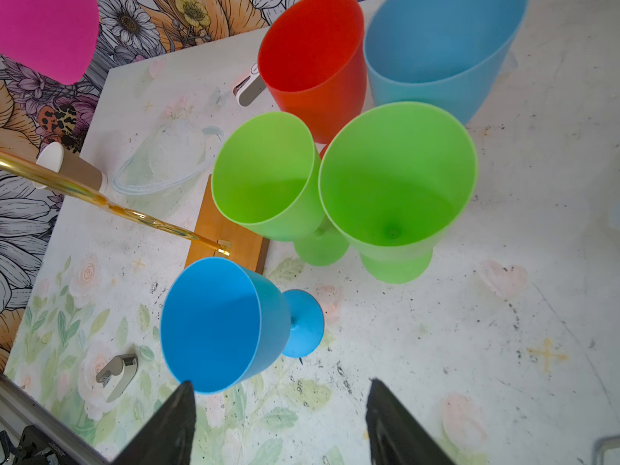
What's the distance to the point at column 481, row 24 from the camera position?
about 7.7 in

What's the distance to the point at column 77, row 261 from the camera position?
about 18.7 in

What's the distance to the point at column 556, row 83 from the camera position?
about 12.0 in

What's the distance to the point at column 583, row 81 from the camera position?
about 11.8 in

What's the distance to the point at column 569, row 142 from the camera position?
about 11.3 in

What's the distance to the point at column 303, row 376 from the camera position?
about 11.6 in

